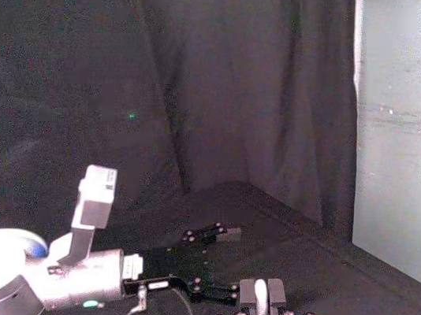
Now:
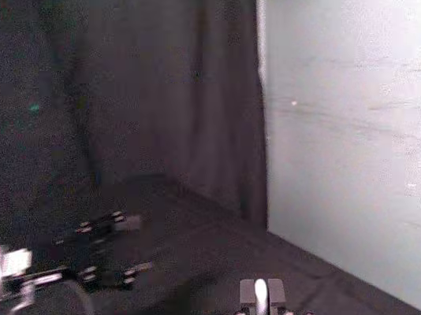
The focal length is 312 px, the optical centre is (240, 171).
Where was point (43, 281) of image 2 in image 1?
[154, 287]
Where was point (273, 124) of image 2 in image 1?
[364, 133]
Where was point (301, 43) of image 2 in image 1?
[404, 47]
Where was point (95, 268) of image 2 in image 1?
[199, 279]
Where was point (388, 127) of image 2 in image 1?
out of view
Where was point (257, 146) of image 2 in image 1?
[346, 156]
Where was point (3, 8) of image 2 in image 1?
[121, 27]
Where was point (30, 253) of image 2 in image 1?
[143, 258]
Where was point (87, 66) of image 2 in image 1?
[185, 76]
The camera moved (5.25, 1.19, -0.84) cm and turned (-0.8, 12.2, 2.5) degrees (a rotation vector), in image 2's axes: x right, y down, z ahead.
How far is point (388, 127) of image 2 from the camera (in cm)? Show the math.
Match in image 1: out of view, so can't triangulate
Depth ≈ 67.1 cm
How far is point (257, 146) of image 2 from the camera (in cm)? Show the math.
Match in image 1: (346, 156)
Lens distortion: small
With the camera's turn undone = (346, 156) rotated by (0.8, -12.2, -2.5) degrees = (275, 149)
Disparity in x = 275 - 257 = 18 px
Pixels from centre = 275 - 240 = 35 px
Depth = (focal length * move right - pixels from centre * move ahead) / disparity = (312 * 5.25 - 35 * (-0.84)) / 18 = (1638 - (-29.4)) / 18 = 1667.4 / 18 = 92.6 cm
